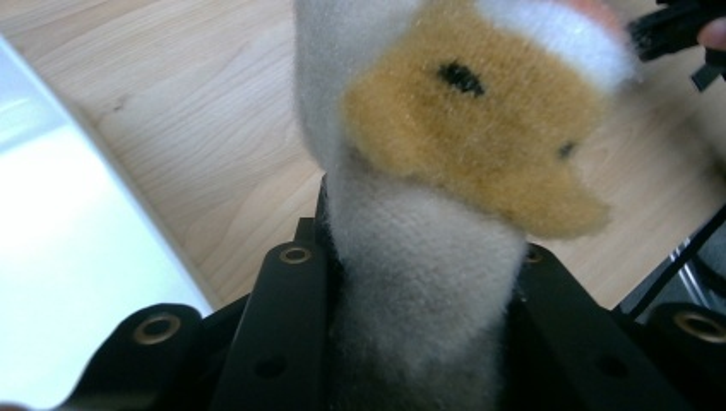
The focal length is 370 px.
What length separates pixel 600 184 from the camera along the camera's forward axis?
0.347 m

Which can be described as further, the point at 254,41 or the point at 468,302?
the point at 254,41

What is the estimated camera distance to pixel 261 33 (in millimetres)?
286

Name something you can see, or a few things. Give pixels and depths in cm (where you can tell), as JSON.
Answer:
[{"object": "plush toy", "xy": [478, 129]}, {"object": "white bin", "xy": [77, 257], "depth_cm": 24.0}]

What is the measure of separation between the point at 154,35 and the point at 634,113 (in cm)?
43.8

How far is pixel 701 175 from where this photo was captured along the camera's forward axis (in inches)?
15.19

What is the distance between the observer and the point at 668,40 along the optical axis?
269mm

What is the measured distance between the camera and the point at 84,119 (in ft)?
0.820

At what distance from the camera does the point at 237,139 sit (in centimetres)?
27.3

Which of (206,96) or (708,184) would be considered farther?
(708,184)

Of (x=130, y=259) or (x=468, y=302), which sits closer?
(x=468, y=302)

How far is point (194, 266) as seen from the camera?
0.842 feet

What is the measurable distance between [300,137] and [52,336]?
0.207 metres

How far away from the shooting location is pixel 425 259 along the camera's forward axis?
0.066m

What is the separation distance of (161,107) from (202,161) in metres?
0.048

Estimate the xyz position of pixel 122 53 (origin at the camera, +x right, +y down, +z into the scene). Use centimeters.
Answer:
(-17.0, -10.7, 26.0)

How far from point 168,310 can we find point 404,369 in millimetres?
44

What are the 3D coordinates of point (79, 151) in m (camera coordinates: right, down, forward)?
(-0.190, -0.036, 0.247)
